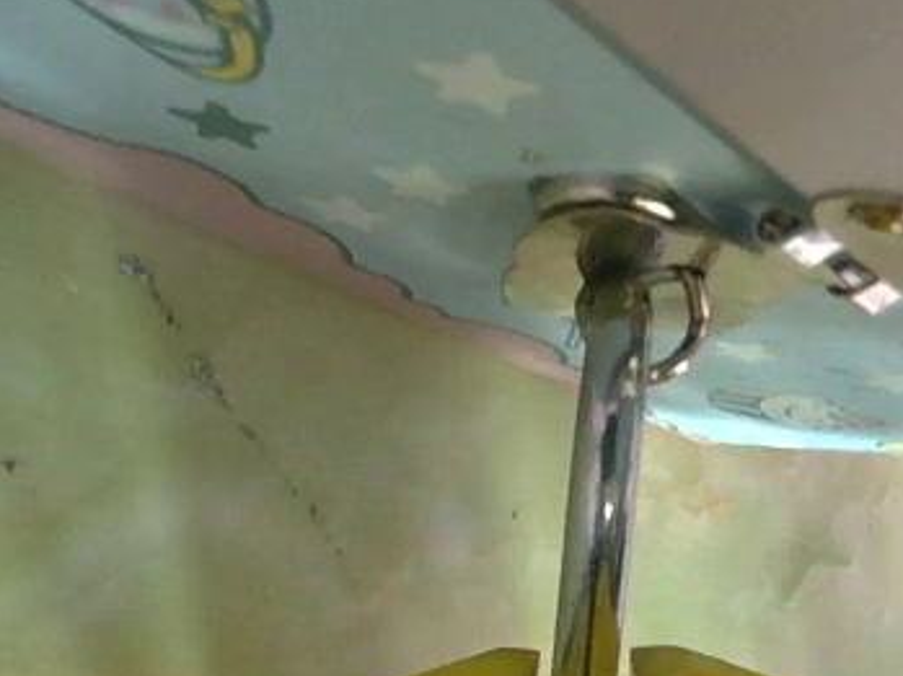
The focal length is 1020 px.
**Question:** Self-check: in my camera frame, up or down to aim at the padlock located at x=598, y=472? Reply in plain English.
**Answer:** In image space, the end effector points at the padlock located at x=598, y=472 after moving up.

